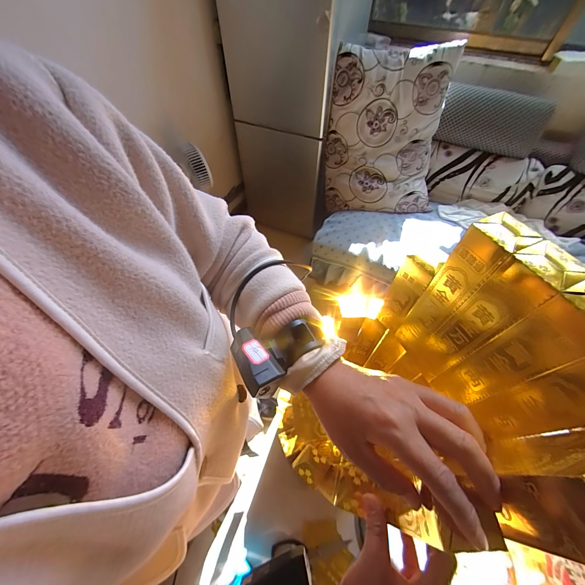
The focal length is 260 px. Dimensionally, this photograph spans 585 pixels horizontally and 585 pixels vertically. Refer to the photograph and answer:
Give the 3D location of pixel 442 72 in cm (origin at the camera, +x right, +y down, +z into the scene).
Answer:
(66.6, -97.3, 113.5)

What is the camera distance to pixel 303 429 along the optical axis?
0.555 meters

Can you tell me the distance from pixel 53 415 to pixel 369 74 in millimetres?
1513

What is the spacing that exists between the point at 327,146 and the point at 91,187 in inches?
57.16

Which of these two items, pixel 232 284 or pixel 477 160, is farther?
pixel 477 160

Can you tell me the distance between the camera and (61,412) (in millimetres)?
132

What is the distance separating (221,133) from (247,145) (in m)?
0.221

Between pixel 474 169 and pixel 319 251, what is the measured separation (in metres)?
0.891

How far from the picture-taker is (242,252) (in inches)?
12.22

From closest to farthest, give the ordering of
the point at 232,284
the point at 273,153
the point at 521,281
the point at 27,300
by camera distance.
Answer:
1. the point at 27,300
2. the point at 521,281
3. the point at 232,284
4. the point at 273,153

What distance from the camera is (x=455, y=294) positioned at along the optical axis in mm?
281

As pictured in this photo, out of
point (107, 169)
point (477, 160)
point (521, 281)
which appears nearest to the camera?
point (107, 169)

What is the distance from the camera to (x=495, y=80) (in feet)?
4.298

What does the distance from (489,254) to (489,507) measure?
198 millimetres

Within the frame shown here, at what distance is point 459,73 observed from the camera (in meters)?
1.387

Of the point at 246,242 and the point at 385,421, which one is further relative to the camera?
the point at 246,242

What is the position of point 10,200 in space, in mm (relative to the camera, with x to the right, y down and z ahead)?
(-144, -47, 131)

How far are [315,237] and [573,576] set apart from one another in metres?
1.271

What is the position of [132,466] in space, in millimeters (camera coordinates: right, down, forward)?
(-113, 122, 180)

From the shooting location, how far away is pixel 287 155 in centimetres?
154.3

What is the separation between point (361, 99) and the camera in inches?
46.67

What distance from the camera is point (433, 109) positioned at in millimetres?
1214
